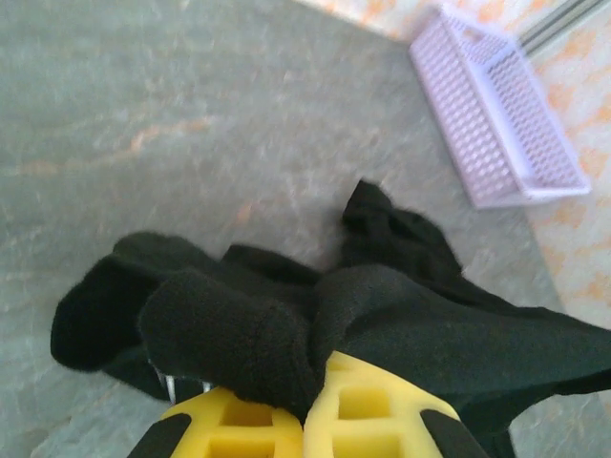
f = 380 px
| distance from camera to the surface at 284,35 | 49.1 centimeters |
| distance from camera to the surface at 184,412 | 6.8 centimeters |
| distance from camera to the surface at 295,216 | 39.4 centimeters |
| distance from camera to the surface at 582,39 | 67.4 centimeters |
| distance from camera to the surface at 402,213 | 41.9 centimeters |
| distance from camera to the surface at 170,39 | 39.1 centimeters |
